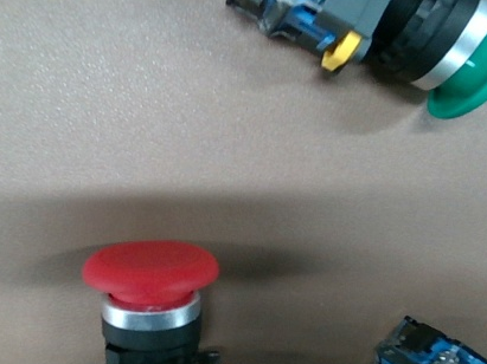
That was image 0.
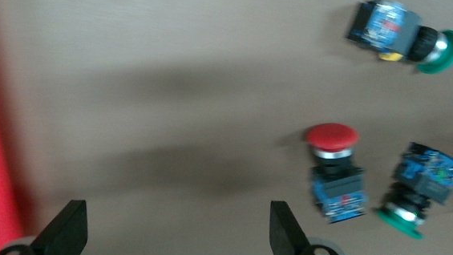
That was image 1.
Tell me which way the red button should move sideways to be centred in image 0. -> Right.
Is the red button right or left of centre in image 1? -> Right.
